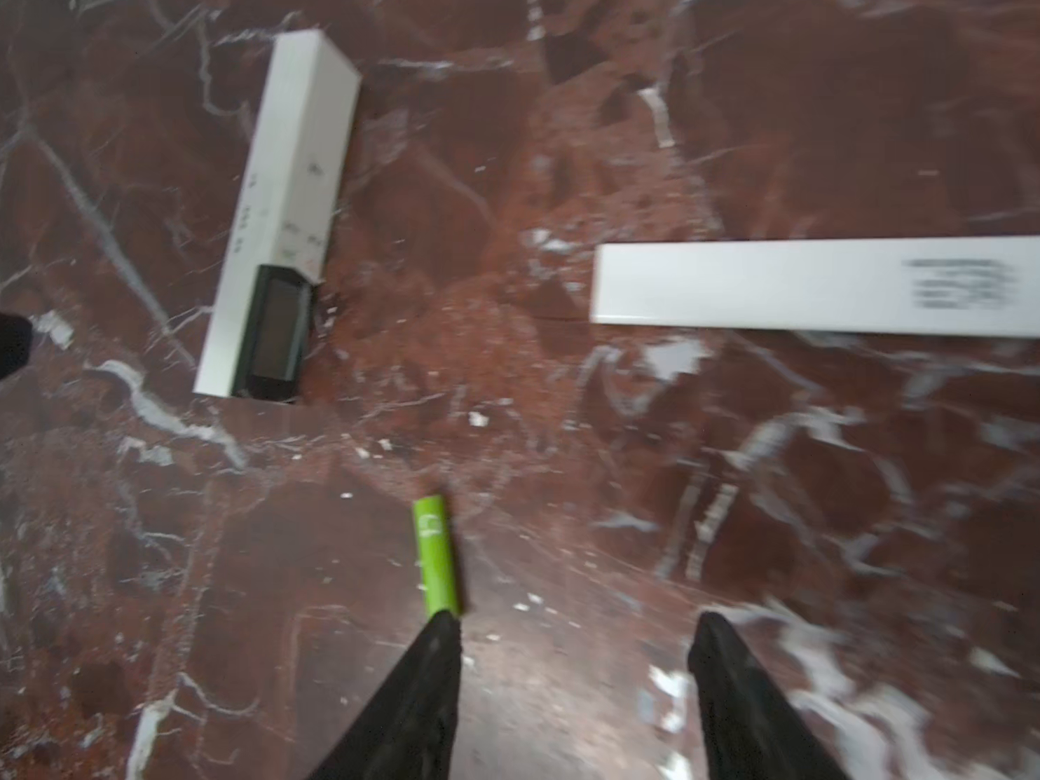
Question: Tell me the distance from the viewpoint to the white remote. Roughly is fine. Tell me briefly.
Answer: Around 20 centimetres.

Question: how long is the thing, the white remote
Roughly is fine. Tell me briefly.
Answer: Approximately 15 centimetres.

